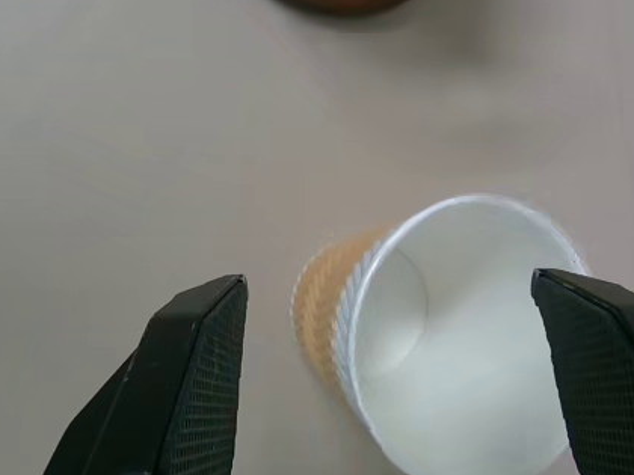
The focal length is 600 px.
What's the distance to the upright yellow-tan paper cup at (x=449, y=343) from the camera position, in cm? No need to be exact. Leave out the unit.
21
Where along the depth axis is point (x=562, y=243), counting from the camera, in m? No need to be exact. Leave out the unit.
0.15
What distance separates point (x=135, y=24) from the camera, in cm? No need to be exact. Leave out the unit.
20
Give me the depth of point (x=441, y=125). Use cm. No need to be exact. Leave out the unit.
24
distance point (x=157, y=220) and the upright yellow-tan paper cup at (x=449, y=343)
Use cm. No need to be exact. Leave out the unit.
11
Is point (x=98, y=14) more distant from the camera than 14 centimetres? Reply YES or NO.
YES
